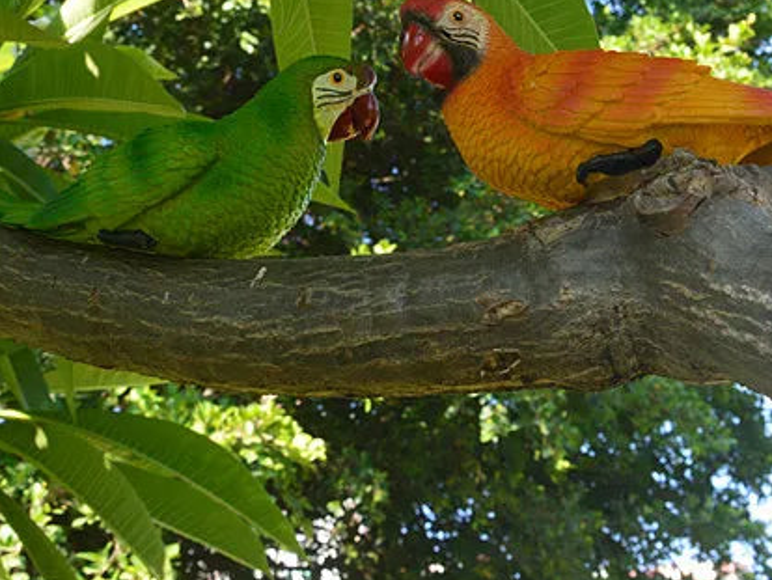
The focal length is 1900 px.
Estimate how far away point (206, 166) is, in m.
1.096
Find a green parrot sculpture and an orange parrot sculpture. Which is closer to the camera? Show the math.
Green parrot sculpture: at (209, 172), depth ≈ 109.6 cm
Orange parrot sculpture: at (659, 97), depth ≈ 98.9 cm
Comparison: 98.9 < 109.6
Closer to the camera: orange parrot sculpture
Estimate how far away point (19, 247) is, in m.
1.119
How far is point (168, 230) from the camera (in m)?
1.097
